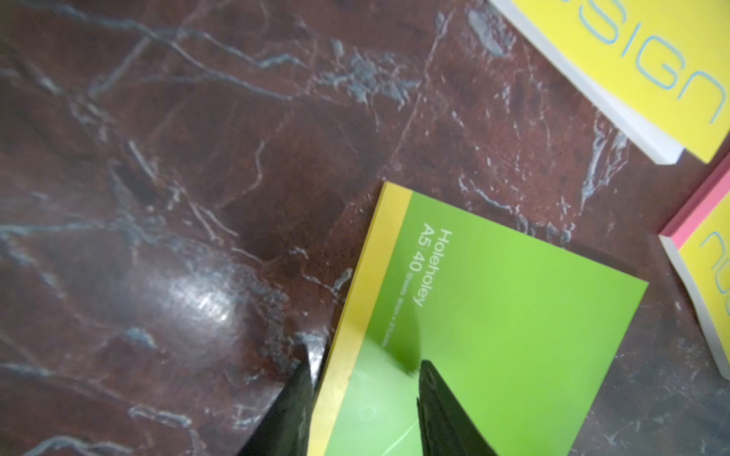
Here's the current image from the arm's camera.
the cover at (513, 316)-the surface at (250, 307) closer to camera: the surface at (250, 307)
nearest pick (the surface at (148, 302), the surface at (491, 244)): the surface at (148, 302)
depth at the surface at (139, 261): 7.6 cm
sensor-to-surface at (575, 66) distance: 9.3 cm
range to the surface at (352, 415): 10.5 cm
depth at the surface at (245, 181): 7.9 cm
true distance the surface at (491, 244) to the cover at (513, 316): 3.7 cm
